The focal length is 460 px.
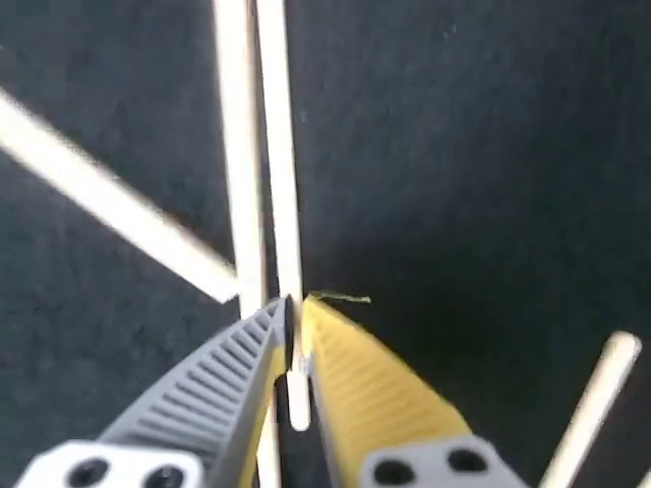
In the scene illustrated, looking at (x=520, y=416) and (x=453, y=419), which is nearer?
(x=453, y=419)

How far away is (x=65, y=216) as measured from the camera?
10.8 centimetres

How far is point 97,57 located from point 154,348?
0.07 meters

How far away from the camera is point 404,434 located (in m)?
0.08

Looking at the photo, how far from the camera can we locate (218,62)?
0.316ft

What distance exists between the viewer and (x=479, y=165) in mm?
103

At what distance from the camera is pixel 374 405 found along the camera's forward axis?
0.09 m

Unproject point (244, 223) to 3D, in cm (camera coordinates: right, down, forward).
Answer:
(-1.6, -0.3, 10.8)

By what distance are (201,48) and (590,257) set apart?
99mm

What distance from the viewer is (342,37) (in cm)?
9.5

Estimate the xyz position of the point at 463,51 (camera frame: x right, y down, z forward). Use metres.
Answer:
(0.031, -0.038, 0.095)

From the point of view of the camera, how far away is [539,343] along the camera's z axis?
0.12 m

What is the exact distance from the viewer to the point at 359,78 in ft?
0.32

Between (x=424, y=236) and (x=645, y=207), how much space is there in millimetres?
49

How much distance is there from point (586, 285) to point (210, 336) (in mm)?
93

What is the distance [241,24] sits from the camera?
94 millimetres

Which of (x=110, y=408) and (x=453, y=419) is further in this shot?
(x=110, y=408)

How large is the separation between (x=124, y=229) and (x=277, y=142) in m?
0.04

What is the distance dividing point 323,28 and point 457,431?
8.1 centimetres

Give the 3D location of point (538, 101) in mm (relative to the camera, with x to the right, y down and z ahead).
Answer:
(47, -29, 98)
